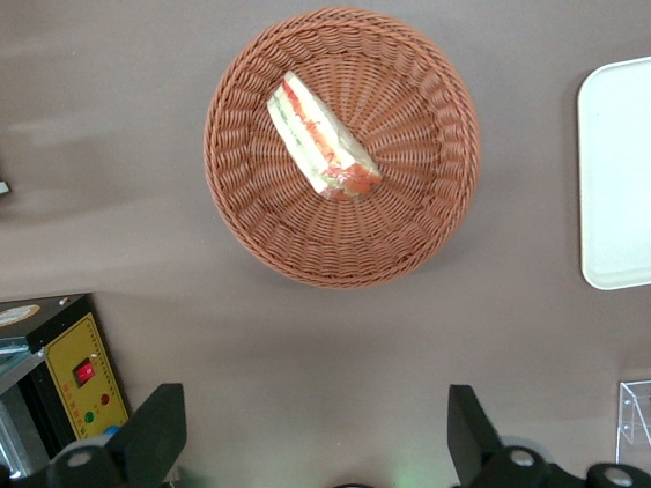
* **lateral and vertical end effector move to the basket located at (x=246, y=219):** 4 inches left, 1 inch up
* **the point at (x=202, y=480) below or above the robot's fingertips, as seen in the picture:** below
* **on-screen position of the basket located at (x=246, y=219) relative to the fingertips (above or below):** above
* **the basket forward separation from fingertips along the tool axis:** 14 inches
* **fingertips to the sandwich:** 12 inches
